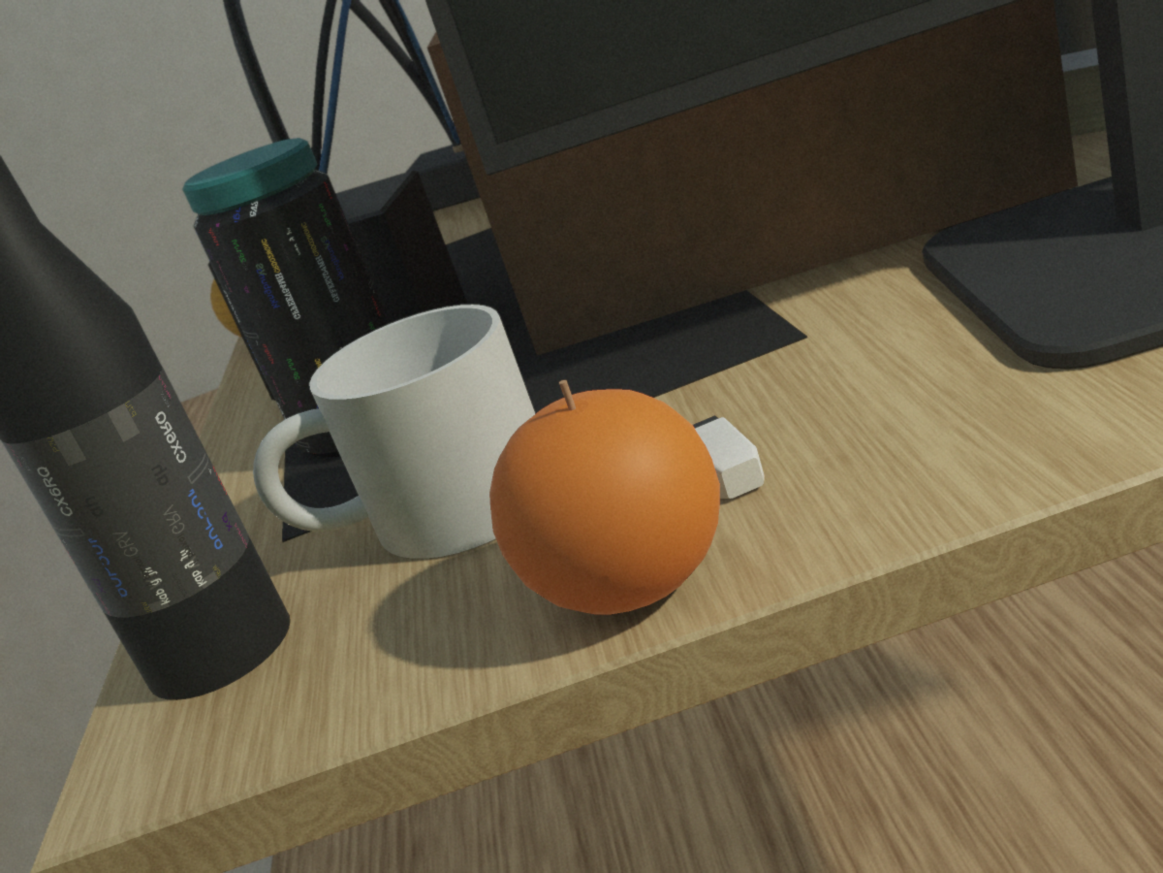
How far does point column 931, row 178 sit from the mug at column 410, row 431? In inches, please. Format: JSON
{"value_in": 12.8}
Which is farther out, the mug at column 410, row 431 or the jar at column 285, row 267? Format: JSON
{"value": "jar"}
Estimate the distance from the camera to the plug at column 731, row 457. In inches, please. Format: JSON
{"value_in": 17.6}
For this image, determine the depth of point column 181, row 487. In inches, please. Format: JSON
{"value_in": 16.7}
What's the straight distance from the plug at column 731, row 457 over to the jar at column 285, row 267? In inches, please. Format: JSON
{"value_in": 9.5}
